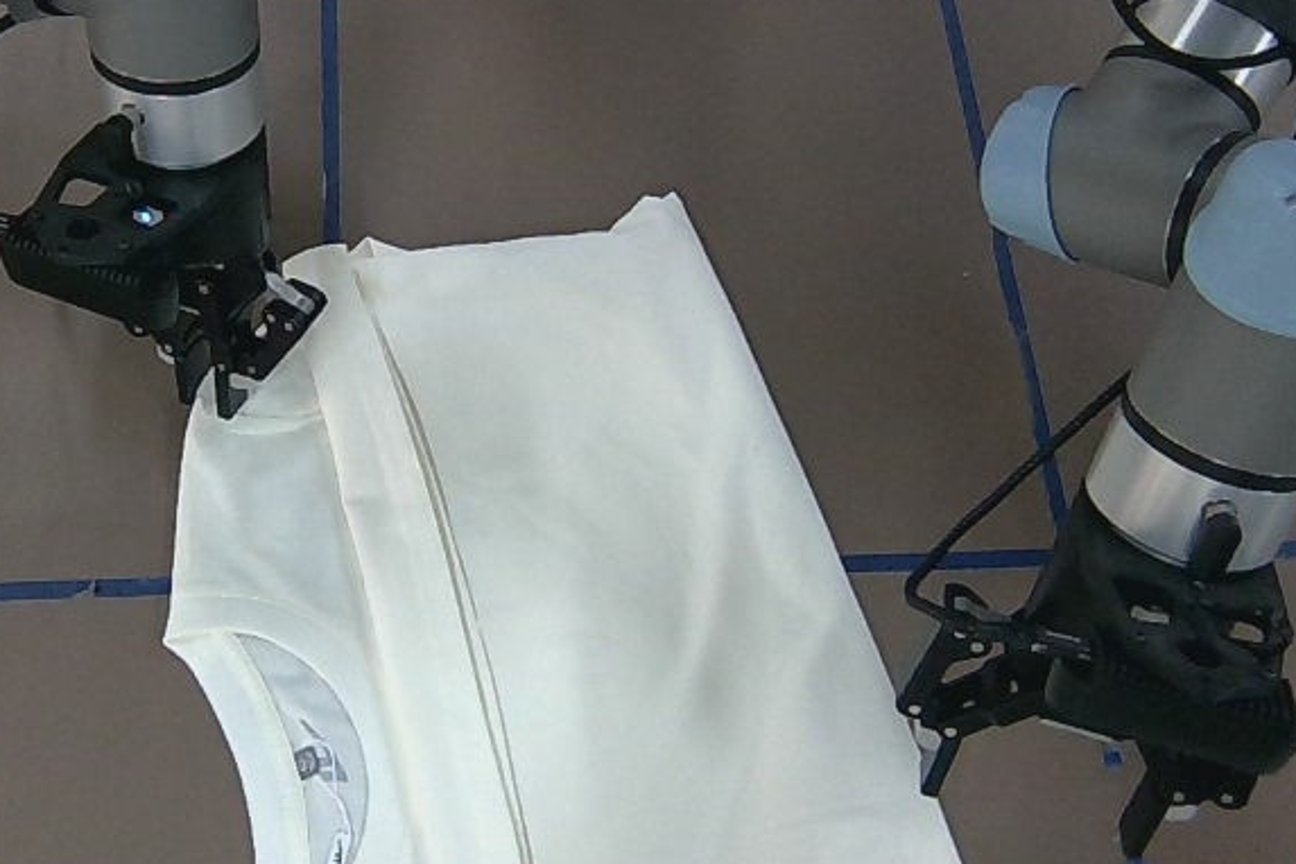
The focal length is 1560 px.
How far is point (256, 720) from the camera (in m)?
0.801
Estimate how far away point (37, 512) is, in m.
0.845
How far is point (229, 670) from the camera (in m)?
0.805
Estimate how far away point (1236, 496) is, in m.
0.574
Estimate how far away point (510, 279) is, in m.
0.879
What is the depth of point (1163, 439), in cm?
58.0
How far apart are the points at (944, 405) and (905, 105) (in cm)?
20.7
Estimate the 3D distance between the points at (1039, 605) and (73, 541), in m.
0.487
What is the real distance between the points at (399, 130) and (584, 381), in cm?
20.5
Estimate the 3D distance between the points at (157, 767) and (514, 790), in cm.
18.0
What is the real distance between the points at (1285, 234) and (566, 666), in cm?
41.0
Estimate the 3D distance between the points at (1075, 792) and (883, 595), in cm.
13.6
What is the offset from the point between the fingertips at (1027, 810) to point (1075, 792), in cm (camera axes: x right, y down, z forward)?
5.9, 1.6, 9.1
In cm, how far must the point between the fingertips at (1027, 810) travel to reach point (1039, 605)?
12.3
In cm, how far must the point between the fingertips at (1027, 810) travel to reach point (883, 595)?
15.6
